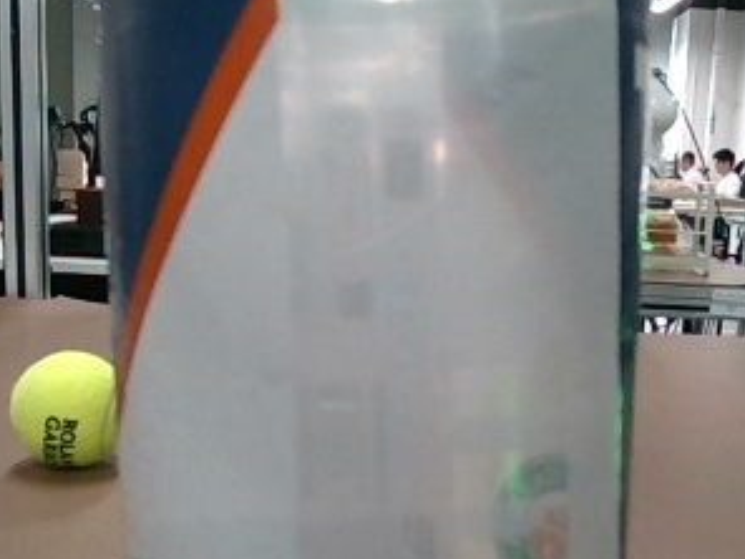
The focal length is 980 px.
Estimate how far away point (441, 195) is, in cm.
9.9
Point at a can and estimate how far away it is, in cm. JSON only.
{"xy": [373, 11], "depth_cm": 9.6}
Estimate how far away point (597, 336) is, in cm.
11.0
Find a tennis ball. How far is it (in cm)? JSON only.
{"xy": [61, 406], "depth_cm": 55.0}
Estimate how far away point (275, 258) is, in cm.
10.1
